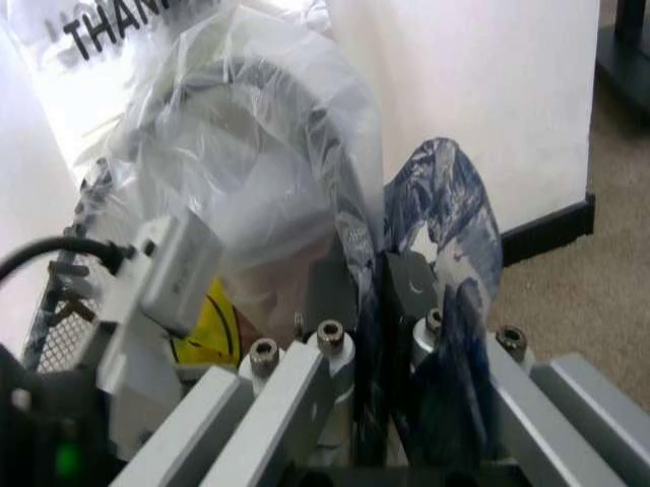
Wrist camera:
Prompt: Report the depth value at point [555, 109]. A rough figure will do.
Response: 0.47 meters

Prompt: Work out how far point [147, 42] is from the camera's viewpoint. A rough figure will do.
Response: 0.36 meters

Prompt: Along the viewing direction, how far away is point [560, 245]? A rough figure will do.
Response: 0.54 meters

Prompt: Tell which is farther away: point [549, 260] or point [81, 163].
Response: Point [549, 260]

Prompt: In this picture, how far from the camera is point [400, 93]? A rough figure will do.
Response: 0.44 meters

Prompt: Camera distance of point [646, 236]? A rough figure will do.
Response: 0.50 meters

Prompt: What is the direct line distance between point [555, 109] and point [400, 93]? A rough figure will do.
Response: 0.23 meters

